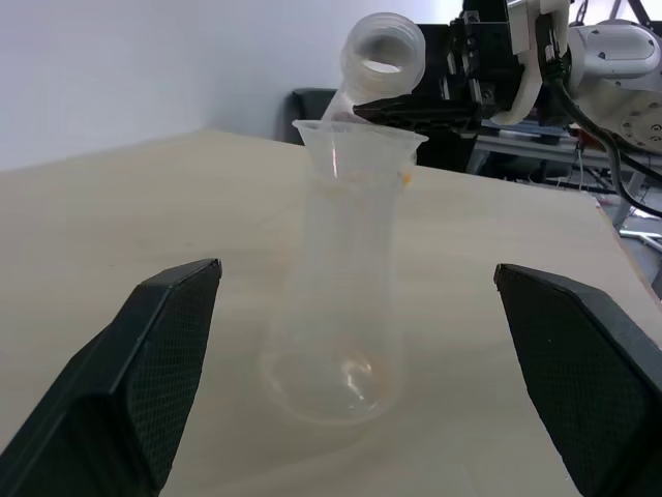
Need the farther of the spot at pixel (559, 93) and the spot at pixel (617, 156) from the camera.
The spot at pixel (617, 156)
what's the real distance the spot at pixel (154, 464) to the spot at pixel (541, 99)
0.271 meters
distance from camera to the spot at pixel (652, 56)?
0.242 meters
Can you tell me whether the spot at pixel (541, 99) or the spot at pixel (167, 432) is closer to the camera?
The spot at pixel (167, 432)
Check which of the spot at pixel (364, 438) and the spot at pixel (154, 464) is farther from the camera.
The spot at pixel (364, 438)
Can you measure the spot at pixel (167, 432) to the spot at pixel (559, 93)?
0.262 meters
